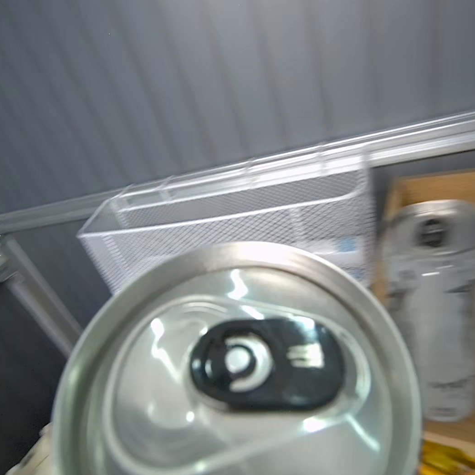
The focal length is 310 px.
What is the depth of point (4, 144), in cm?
55.7
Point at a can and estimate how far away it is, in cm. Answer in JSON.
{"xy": [439, 250], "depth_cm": 16.4}
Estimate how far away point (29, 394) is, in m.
0.768
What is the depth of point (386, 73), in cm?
33.2
